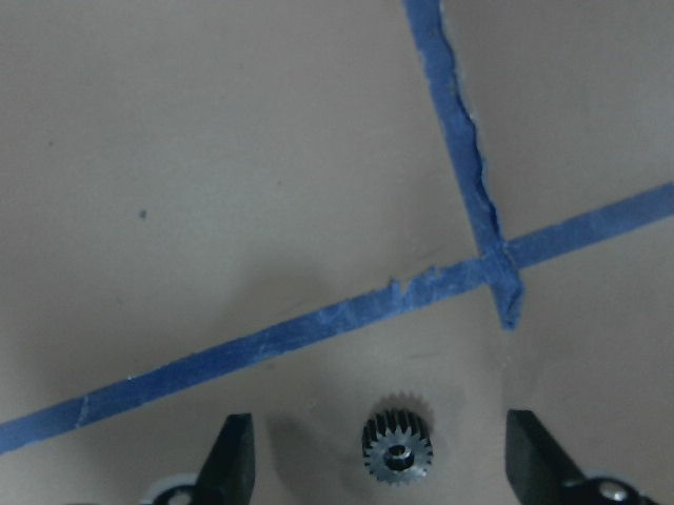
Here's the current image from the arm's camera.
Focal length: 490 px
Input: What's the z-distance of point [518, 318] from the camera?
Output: Approximately 15.3 centimetres.
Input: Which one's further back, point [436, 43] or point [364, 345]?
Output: Point [364, 345].
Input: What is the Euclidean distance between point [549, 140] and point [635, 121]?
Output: Approximately 2.5 centimetres.
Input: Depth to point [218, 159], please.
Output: Approximately 14.0 centimetres.
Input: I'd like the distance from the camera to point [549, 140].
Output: Approximately 14.0 centimetres.
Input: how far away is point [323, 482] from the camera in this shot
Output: Approximately 16.7 centimetres.
